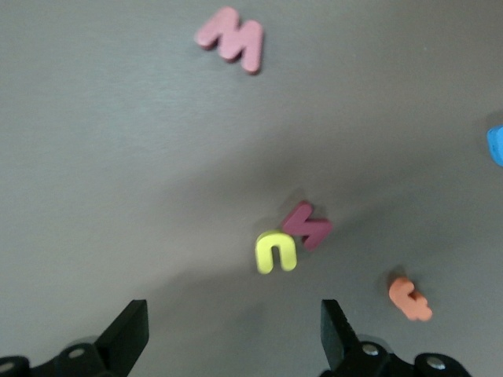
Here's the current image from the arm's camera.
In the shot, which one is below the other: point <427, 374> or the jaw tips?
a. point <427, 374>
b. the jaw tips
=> a.
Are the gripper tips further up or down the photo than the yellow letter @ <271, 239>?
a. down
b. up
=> a.
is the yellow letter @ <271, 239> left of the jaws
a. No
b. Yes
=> a.
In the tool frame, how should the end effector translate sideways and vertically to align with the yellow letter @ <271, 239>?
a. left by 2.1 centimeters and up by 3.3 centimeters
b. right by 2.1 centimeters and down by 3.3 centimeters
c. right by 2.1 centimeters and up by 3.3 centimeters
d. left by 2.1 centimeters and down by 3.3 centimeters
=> c.
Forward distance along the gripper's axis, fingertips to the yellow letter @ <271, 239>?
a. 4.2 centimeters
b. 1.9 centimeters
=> b.
